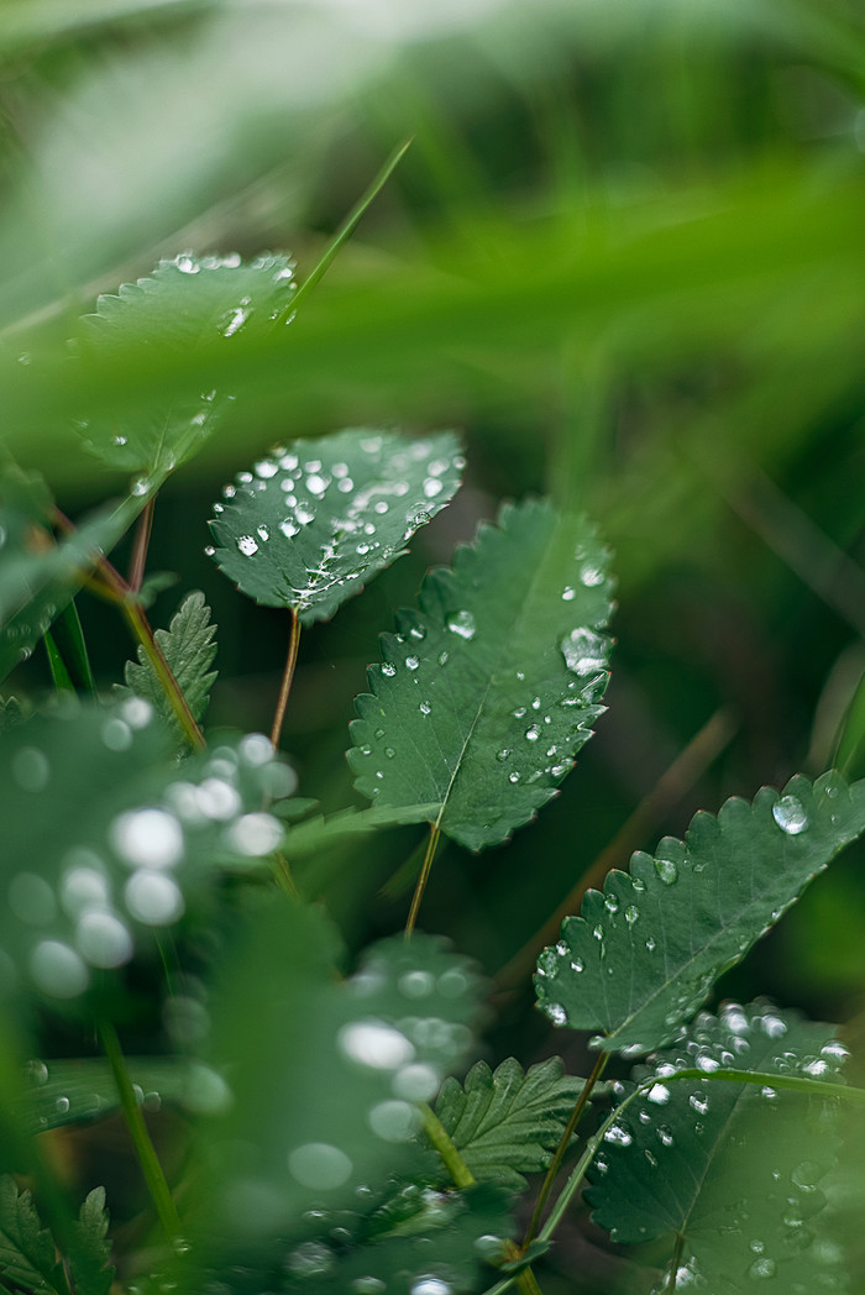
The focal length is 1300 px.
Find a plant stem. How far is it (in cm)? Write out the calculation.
Pixel: (139, 1134)
Edge pixels: (103, 1021), (174, 1238)
Size in pixels = sqrt((174 - 103)^2 + (1238 - 1021)^2) = 228 px
Actual size: about 2.0 cm
Depth = focal length * actual size / size in pixels = 1300 * 2.0 / 228 = 11.4 cm
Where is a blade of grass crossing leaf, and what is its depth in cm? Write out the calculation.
Pixel: (350, 224)
Edge pixels: (294, 308), (408, 140)
Size in pixels = sqrt((408 - 294)^2 + (308 - 140)^2) = 203 px
Actual size: about 2.4 cm
Depth = focal length * actual size / size in pixels = 1300 * 2.4 / 203 = 15.4 cm
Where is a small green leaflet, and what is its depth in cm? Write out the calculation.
Pixel: (491, 677)
Edge pixels: (431, 819), (569, 517)
Size in pixels = sqrt((569 - 431)^2 + (819 - 517)^2) = 332 px
Actual size: about 3.3 cm
Depth = focal length * actual size / size in pixels = 1300 * 3.3 / 332 = 12.9 cm
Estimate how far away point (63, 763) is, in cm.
9.7
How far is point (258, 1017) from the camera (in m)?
0.092
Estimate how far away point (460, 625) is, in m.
0.135
